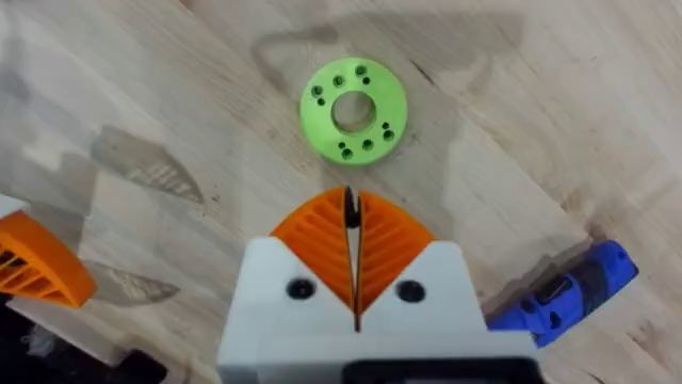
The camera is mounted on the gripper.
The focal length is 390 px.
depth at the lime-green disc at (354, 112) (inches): 13.1
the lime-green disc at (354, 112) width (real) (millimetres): 87
